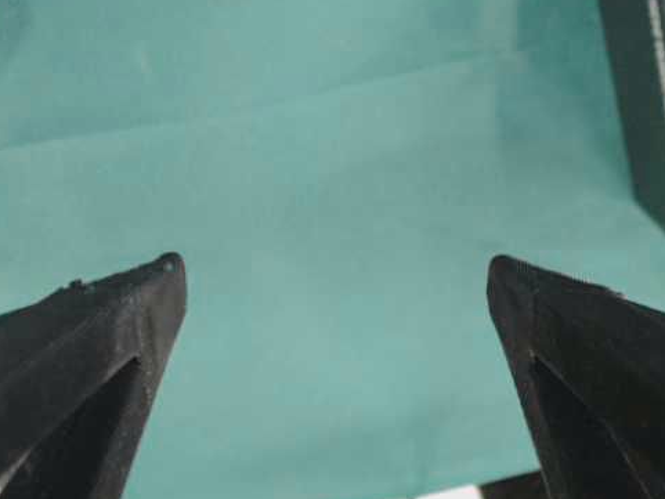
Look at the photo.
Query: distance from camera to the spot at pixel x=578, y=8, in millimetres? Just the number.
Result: 349
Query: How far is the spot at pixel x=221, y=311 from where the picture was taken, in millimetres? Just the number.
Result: 390
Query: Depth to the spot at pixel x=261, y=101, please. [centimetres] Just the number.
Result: 35
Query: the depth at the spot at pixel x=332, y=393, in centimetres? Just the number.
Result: 42
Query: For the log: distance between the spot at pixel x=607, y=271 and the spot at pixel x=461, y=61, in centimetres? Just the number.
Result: 13
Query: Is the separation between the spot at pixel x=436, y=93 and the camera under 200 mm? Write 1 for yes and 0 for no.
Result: 0
